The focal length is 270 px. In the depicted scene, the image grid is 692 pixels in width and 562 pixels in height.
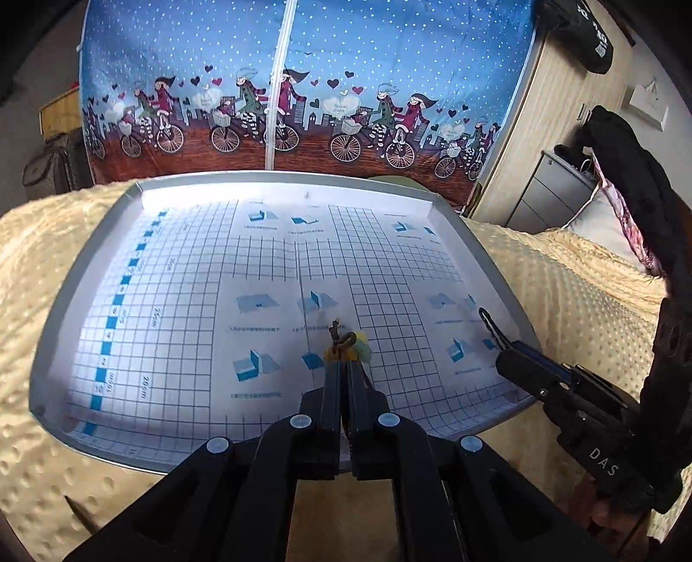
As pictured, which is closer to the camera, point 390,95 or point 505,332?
point 505,332

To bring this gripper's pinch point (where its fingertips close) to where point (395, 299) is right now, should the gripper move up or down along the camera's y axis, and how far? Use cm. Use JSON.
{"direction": "up", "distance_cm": 3.6}

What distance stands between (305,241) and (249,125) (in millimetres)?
634

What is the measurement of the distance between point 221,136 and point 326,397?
82.9 cm

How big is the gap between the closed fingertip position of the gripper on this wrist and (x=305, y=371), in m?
0.033

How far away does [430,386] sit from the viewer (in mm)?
164

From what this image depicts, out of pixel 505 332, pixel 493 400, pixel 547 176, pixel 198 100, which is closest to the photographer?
pixel 493 400

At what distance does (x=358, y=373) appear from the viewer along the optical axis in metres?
0.106

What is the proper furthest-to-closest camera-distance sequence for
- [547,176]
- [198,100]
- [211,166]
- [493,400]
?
[547,176] → [211,166] → [198,100] → [493,400]

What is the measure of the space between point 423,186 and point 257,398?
88.1cm

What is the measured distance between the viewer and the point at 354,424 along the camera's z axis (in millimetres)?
77

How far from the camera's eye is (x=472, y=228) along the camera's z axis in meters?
0.313

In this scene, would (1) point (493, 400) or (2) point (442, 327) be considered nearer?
(1) point (493, 400)

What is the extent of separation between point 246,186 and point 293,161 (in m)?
0.585

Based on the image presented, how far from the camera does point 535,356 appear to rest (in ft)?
0.459

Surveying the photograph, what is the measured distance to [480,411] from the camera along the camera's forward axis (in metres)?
0.156

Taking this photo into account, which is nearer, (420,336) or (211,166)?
(420,336)

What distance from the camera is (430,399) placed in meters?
0.158

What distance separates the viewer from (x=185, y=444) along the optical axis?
0.365ft

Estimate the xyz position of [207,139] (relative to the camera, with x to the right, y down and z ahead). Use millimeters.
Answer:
(-408, -491, 623)

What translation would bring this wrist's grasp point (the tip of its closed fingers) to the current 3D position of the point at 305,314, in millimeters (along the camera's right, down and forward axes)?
(-24, -26, 49)

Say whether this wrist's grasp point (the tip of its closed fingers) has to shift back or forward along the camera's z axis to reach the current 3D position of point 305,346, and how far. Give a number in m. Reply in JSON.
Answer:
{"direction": "forward", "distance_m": 0.034}

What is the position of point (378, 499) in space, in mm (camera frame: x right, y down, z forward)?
(20, 108, 115)

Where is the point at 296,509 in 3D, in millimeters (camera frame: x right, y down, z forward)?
(-23, 105, 103)

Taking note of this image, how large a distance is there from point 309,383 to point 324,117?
0.725m

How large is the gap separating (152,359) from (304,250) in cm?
14.6

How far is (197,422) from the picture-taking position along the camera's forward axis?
12.1 cm
